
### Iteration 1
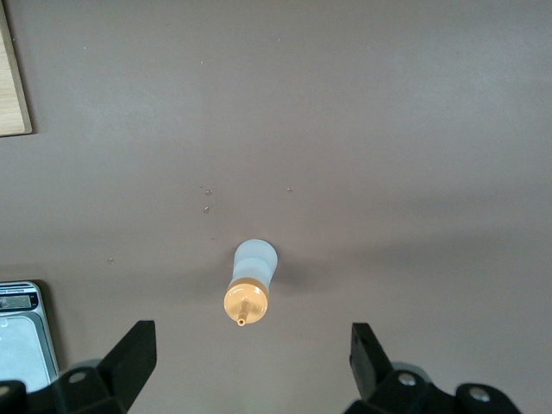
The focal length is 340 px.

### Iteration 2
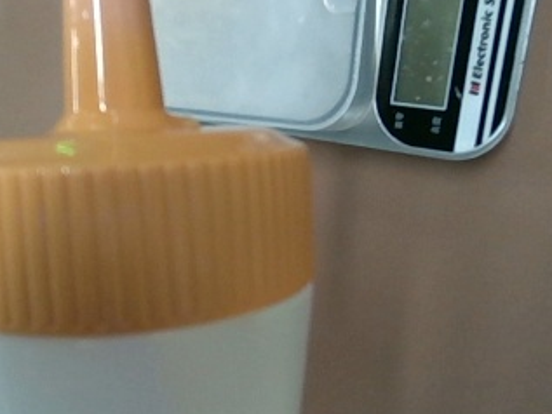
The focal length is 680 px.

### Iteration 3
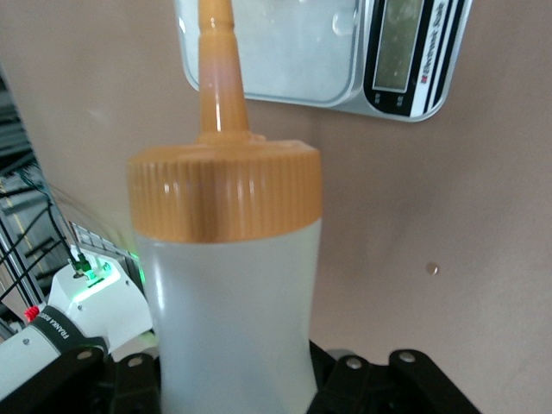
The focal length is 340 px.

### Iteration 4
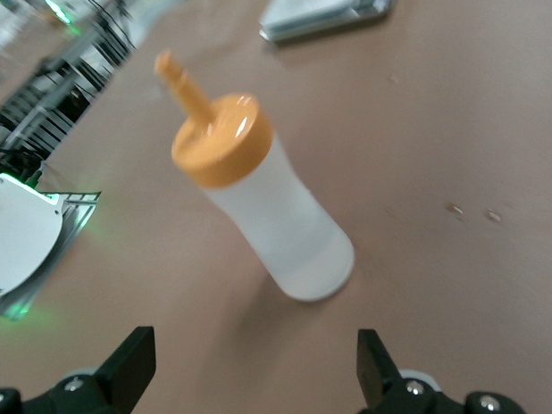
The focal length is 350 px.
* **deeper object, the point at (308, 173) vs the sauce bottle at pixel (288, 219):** the point at (308, 173)
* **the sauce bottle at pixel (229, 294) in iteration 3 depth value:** 81 mm
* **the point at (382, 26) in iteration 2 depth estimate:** 262 mm
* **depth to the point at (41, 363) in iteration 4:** 369 mm
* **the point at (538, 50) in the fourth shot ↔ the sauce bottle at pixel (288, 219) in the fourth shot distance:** 319 mm
